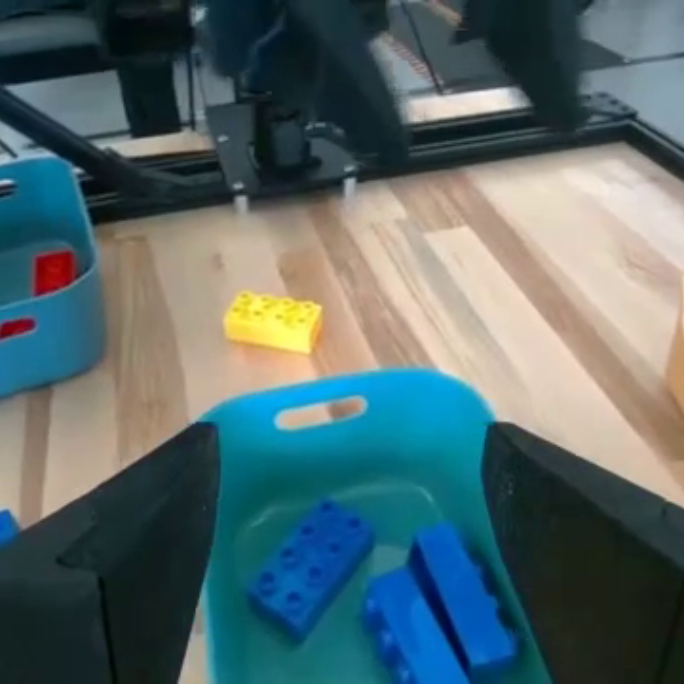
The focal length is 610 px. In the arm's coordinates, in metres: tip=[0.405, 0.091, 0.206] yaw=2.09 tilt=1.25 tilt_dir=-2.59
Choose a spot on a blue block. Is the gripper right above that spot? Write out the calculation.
Blue block: pixel (297, 582)
Spot straight below the gripper: below the image
Gap right in the image: about -0.028 m
Gap up in the image: about 0.080 m
Image right, in the arm's axes = (cos(yaw), sin(yaw)) = (cos(2.09), sin(2.09)) = (-0.496, 0.868)
Image up, in the arm's axes = (-sin(yaw), cos(yaw)) = (-0.868, -0.496)
Move = gap right * image right + gap up * image up = -0.028 * (-0.496, 0.868) + 0.080 * (-0.868, -0.496) = (-0.056, -0.064) m
Target = tip + move = (0.405, 0.091) + (-0.056, -0.064) = (0.349, 0.027) m
Distance to move = sqrt((-0.056)^2 + (-0.064)^2) = 0.085 m
Lined up (within 0.02 m)? 0.085 >= 0.02, so no
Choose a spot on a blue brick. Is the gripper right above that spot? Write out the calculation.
Blue brick: pixel (445, 570)
Spot straight below the gripper: below the image
Gap right in the image: about 0.040 m
Gap up in the image: about 0.078 m
Image right, in the arm's axes = (cos(yaw), sin(yaw)) = (cos(2.09), sin(2.09)) = (-0.496, 0.868)
Image up, in the arm's axes = (-sin(yaw), cos(yaw)) = (-0.868, -0.496)
Move = gap right * image right + gap up * image up = 0.040 * (-0.496, 0.868) + 0.078 * (-0.868, -0.496) = (-0.088, -0.004) m
Target = tip + move = (0.405, 0.091) + (-0.088, -0.004) = (0.317, 0.087) m
Distance to move = sqrt((-0.088)^2 + (-0.004)^2) = 0.088 m
Lined up (within 0.02 m)? 0.088 >= 0.02, so no
